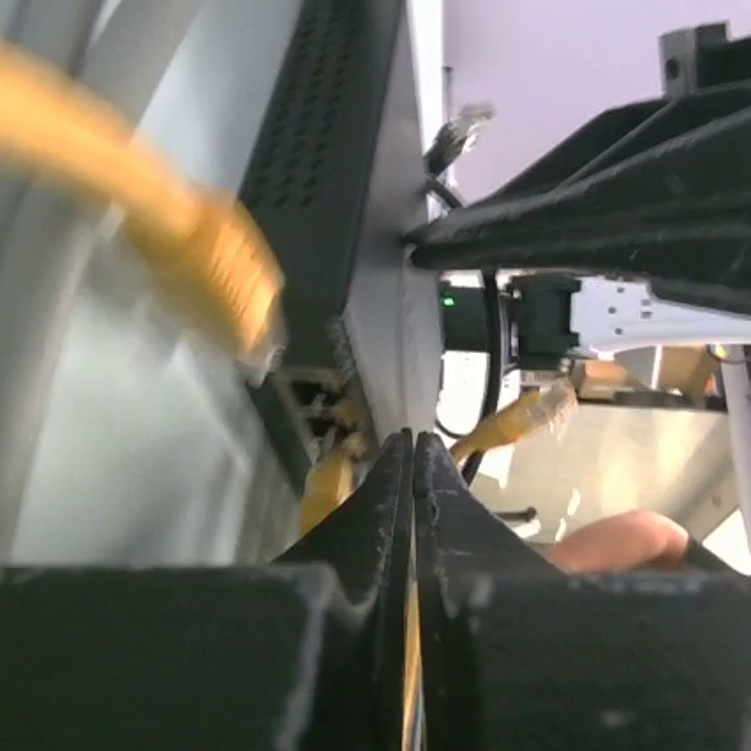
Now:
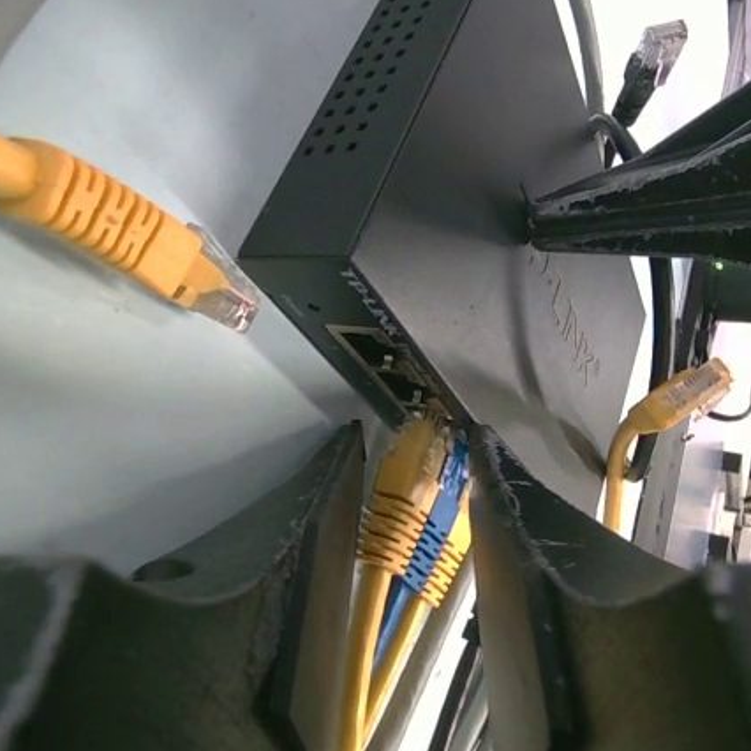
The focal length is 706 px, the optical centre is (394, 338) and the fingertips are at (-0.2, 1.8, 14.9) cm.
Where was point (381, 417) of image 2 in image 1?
[278, 461]
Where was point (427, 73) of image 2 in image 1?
[364, 138]
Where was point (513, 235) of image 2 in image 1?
[397, 269]
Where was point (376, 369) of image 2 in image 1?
[304, 412]
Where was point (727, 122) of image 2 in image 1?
[562, 167]
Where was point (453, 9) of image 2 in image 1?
[372, 84]
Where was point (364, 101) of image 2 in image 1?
[305, 157]
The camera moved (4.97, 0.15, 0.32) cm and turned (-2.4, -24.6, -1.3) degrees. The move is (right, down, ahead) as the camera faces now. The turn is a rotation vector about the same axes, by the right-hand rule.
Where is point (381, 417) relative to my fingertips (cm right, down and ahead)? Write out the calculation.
Same point in image 1: (278, 461)
Lens distortion: small
Corrected for the turn = (278, 461) rotated by (2.4, 24.6, 1.3) degrees = (584, 433)
Disparity in x = 584 − 381 = 203 px
Pixels from centre = 584 − 394 = 190 px
Depth = (focal length × move right − pixels from centre × move ahead) ÷ disparity = (706 × 4.97 − 190 × 0.32) ÷ 203 = (3508.82 − 60.8) ÷ 203 = 3448.02 ÷ 203 = 17.0 cm
Right of the camera = (x − centre x) × depth ÷ focal length = (381 − 394) × 17.0 ÷ 706 = -0.3 cm
Down from the camera = (y − centre y) × depth ÷ focal length = (417 − 338) × 17.0 ÷ 706 = 1.9 cm
From the fingertips = (right, down, depth) − fingertips = (-0.3, 1.9, 17.0) − (-0.2, 1.8, 14.9) = (-0.1, 0.1, 2.1) cm
Is that point where the fingertips would close? maybe
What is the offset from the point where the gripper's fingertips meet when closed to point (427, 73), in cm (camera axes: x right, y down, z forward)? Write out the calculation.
Same point in image 1: (364, 138)
Lens distortion: small
Corrected for the turn = (364, 138) rotated by (2.4, 24.6, 1.3) degrees = (689, 91)
Disparity in x = 689 − 427 = 262 px
Pixels from centre = 689 − 394 = 295 px
Depth = (focal length × move right − pixels from centre × move ahead) ÷ disparity = (706 × 4.97 − 295 × 0.32) ÷ 262 = (3508.82 − 94.4) ÷ 262 = 3414.42 ÷ 262 = 13.0 cm
Right of the camera = (x − centre x) × depth ÷ focal length = (427 − 394) × 13.0 ÷ 706 = 0.6 cm
Down from the camera = (y − centre y) × depth ÷ focal length = (73 − 338) × 13.0 ÷ 706 = -4.9 cm
From the fingertips = (right, down, depth) − fingertips = (0.6, -4.9, 13.0) − (-0.2, 1.8, 14.9) = (0.8, -6.7, -1.9) cm
Is that point where the fingertips would close? no
